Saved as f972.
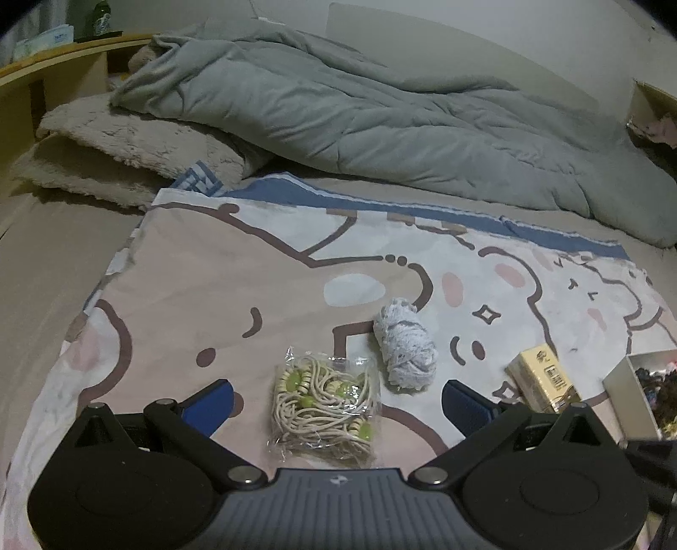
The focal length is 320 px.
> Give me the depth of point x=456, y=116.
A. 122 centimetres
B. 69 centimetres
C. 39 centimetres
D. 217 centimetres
B
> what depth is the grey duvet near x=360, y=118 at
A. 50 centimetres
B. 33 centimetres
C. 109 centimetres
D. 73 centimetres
A
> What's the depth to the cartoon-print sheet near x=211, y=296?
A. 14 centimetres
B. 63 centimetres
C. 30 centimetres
C
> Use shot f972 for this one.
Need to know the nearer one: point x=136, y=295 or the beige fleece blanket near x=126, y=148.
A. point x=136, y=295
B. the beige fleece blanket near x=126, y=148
A
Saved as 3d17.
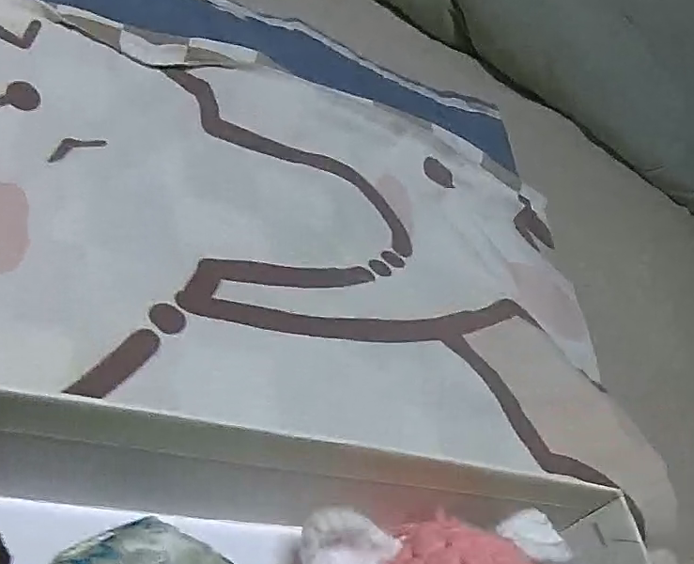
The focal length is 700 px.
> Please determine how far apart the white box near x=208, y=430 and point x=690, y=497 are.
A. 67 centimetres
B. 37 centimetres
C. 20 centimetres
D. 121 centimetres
B
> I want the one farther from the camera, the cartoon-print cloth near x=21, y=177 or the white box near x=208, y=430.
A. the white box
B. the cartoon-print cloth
B
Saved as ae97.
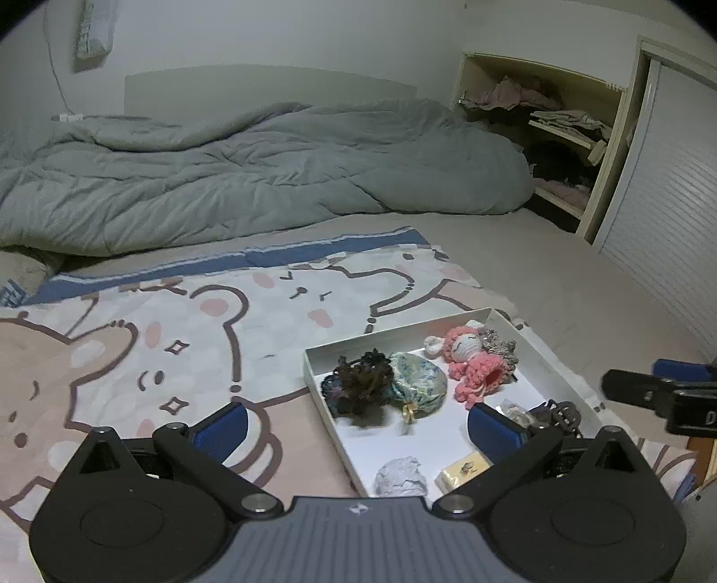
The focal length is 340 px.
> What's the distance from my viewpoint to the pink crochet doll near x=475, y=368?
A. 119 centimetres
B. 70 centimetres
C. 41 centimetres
C
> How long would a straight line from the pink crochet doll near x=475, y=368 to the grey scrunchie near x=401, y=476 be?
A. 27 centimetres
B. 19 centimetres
B
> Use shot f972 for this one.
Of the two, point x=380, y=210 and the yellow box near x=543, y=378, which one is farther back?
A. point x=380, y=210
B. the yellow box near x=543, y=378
A
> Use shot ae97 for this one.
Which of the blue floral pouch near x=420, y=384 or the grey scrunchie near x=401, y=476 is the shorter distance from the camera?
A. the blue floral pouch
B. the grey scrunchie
B
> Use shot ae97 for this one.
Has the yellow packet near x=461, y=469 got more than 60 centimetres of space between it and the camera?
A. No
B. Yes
A
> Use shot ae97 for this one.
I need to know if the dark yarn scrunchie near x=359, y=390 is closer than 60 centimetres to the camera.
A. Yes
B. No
A
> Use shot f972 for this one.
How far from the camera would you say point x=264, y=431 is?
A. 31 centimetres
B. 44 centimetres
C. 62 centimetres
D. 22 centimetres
D
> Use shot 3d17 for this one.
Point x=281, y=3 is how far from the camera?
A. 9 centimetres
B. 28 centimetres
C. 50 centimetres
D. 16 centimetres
C
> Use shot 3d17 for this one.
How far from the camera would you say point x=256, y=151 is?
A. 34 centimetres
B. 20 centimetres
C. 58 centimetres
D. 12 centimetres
A
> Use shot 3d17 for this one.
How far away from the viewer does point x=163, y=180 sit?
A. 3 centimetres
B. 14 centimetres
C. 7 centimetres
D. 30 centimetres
D
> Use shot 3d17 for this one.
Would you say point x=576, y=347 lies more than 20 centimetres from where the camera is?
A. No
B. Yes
B
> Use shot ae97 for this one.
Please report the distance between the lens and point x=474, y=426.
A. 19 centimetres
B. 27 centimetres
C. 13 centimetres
C
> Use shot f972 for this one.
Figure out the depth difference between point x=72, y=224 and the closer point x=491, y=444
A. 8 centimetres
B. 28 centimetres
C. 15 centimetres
B
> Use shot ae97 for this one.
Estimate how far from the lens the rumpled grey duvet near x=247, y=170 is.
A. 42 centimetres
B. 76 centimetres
B
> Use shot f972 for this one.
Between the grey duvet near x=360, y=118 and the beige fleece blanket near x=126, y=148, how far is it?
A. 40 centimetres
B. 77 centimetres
A
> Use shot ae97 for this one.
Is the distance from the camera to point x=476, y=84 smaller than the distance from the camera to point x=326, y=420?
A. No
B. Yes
A
